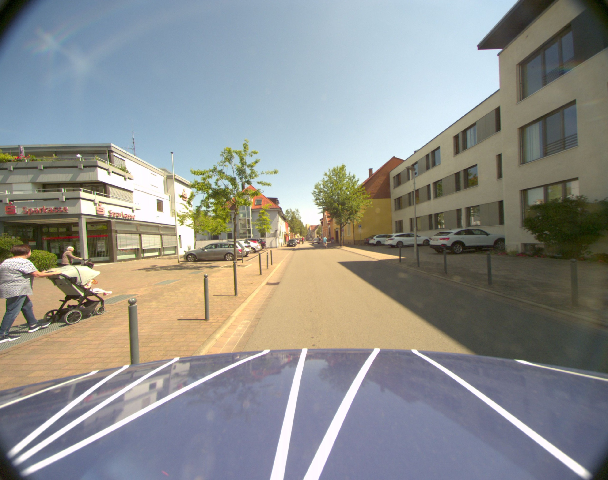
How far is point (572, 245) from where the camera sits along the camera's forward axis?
8.24 m

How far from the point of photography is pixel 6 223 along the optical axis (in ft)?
45.9

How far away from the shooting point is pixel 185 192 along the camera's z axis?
1080 inches

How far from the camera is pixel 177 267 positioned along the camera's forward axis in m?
14.1

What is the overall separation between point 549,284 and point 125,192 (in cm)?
2614

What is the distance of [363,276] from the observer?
856cm

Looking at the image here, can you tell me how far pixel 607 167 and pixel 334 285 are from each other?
11.2 m

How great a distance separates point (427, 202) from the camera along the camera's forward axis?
23.5 m

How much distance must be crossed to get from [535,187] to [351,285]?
11.0m

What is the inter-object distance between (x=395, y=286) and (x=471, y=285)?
7.04ft

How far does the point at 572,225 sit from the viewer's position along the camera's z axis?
324 inches

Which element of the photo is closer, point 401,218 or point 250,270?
point 250,270

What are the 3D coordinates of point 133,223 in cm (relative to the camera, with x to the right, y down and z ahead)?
(-1484, -158, 1843)

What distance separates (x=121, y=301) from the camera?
20.4ft

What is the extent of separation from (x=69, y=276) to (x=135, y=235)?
57.7 ft

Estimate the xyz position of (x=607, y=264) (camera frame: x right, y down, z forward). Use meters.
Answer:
(10.43, 0.76, 7.37)

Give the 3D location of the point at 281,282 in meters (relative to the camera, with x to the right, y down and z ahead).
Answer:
(-0.94, 1.62, 8.64)

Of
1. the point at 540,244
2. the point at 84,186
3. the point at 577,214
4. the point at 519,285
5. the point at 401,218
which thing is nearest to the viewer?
the point at 519,285

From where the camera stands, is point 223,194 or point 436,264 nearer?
point 436,264

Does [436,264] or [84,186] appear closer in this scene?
[436,264]

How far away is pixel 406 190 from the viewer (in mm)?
28174

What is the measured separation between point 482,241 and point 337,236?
36790 mm

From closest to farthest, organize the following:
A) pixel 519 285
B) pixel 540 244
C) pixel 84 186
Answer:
pixel 519 285
pixel 540 244
pixel 84 186
